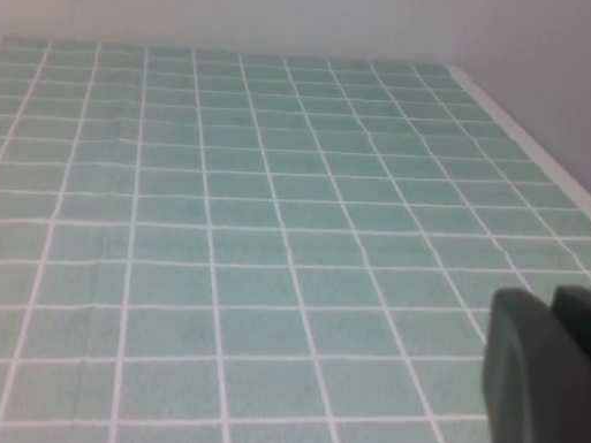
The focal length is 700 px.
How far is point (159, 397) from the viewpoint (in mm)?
333

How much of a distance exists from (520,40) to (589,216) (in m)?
0.303

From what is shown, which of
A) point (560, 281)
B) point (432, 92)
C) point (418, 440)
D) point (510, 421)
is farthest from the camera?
point (432, 92)

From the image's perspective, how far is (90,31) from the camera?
708 mm

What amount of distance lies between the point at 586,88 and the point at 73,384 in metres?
0.692

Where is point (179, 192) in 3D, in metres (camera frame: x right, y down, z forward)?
(-0.083, -0.021, 0.496)

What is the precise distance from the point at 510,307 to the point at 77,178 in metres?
0.430

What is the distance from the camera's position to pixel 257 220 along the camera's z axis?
1.567 feet

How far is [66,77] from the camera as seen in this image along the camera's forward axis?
2.103ft

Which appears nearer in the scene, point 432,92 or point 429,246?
point 429,246

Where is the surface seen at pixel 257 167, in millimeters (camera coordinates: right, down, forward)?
(-30, -42, 543)

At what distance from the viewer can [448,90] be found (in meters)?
0.749

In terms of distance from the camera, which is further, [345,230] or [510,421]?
[345,230]

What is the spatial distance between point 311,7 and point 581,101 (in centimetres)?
34.1

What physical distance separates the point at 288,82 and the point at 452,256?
307 mm

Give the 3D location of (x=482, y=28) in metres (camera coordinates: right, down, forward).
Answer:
(0.202, -0.210, 0.763)

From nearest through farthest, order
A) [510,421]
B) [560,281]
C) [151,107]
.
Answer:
[510,421]
[560,281]
[151,107]

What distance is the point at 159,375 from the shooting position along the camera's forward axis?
1.133 ft

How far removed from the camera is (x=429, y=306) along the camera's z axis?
423mm

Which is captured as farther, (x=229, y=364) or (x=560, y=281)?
(x=560, y=281)

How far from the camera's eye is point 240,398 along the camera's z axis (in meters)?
0.340

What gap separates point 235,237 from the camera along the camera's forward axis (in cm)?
45.7

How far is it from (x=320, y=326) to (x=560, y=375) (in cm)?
30.7
